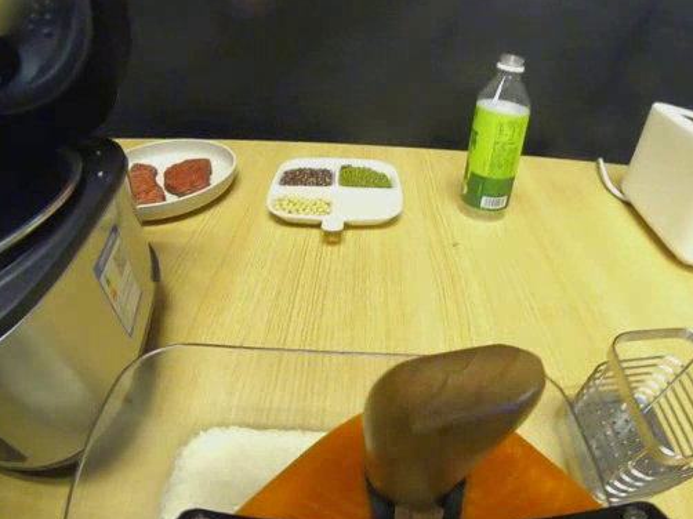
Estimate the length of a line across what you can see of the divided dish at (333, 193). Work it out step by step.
True size ≈ 16.2 cm
Edges: (267, 195), (402, 195)
Size in pixels = 402 - 267 = 135 px
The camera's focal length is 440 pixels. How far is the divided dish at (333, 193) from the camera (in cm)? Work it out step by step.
Distance from the camera = focal length · true size / size in pixels = 440 · 16.2 / 135 = 52.8 cm
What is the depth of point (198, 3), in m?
0.555
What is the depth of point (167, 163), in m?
0.563
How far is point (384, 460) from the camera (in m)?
0.084
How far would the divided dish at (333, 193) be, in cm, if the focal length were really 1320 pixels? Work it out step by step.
Distance from the camera = focal length · true size / size in pixels = 1320 · 16.2 / 135 = 158.4 cm
